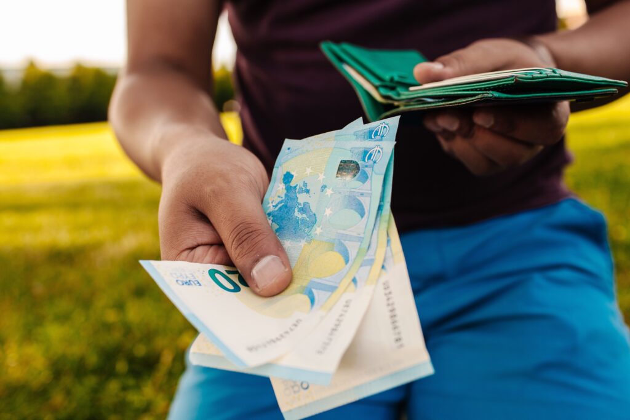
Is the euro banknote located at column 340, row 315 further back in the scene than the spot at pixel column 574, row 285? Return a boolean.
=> False
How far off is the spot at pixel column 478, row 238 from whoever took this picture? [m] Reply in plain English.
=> From the lens, the spot at pixel column 478, row 238 is about 0.525 meters away.
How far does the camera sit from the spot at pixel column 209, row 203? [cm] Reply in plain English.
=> From the lens, the spot at pixel column 209, row 203 is about 40.0 centimeters away.
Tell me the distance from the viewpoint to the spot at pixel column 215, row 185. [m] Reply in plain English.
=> In this image, the depth of the spot at pixel column 215, row 185 is roughly 0.400 meters.
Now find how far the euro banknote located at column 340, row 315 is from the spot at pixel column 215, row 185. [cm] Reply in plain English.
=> The vector from the spot at pixel column 215, row 185 to the euro banknote located at column 340, row 315 has a length of 9.4 centimeters.
